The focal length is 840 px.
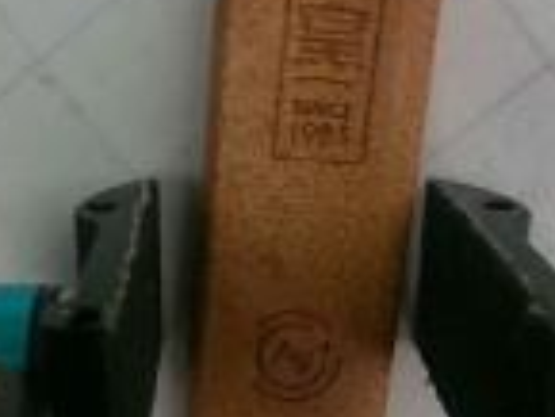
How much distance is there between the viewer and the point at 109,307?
6.5cm

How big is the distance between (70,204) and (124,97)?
14mm

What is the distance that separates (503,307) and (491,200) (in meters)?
0.017

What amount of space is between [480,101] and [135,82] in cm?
3.8

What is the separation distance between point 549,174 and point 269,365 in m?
0.038

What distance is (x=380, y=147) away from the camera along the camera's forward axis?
0.091 m

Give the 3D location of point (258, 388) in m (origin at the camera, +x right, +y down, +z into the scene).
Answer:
(-0.002, 0.019, 0.090)

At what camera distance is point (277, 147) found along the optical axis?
0.092 meters

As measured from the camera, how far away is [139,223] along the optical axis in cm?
7.8

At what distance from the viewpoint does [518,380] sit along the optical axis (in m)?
0.071

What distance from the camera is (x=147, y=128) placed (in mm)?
93

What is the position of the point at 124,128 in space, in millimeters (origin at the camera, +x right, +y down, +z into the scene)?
(-17, -9, 93)

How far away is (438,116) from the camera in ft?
0.310

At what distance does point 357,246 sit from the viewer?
0.287 feet

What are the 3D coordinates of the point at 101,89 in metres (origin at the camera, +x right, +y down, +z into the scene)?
(-0.020, -0.013, 0.092)

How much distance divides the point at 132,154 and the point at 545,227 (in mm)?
48

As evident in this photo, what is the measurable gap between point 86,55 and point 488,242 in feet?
0.155

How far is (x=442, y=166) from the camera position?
9.4 centimetres
